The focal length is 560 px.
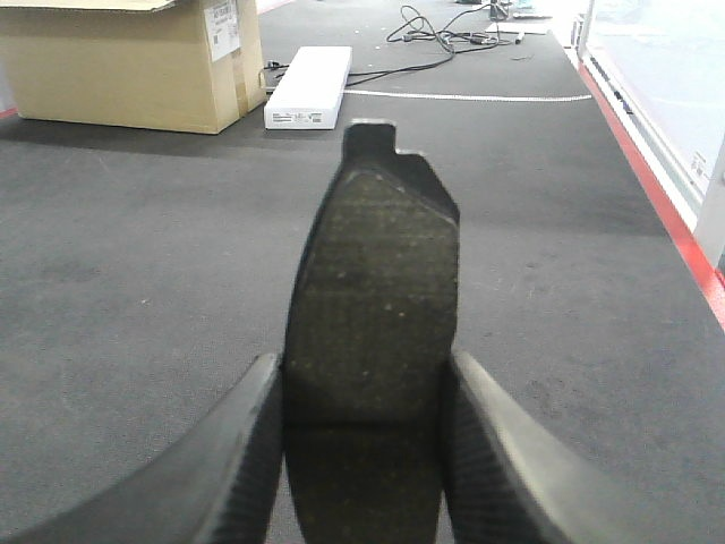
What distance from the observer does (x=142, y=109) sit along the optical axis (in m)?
1.102

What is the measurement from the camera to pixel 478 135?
1.079m

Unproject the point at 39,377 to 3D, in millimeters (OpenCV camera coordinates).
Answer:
(-298, 115, 520)

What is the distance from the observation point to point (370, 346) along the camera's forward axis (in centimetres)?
11.9

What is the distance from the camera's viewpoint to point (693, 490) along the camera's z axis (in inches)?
16.07

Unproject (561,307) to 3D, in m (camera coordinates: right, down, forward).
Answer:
(0.214, 0.058, 0.601)

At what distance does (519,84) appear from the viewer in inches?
54.64

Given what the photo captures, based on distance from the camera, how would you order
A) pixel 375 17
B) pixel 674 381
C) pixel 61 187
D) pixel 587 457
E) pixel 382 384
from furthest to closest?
pixel 375 17, pixel 61 187, pixel 674 381, pixel 587 457, pixel 382 384

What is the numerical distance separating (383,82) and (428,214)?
1387mm

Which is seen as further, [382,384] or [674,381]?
[674,381]

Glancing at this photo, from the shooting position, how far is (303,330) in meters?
0.118

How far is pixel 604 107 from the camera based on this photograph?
1204 millimetres

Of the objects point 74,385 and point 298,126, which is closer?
point 74,385

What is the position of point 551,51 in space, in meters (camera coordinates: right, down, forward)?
(0.571, -0.610, 1.699)

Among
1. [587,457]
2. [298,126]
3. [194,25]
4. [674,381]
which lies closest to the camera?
[587,457]

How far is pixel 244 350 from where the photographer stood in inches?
21.53

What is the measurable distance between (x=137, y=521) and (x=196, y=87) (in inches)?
42.58

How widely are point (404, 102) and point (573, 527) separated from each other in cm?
126.7

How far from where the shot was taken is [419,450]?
0.410 ft

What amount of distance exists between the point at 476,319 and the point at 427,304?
1.584 feet

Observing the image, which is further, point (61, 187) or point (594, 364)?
point (61, 187)

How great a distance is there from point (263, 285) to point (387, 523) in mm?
534

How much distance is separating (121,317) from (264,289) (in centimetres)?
15.2
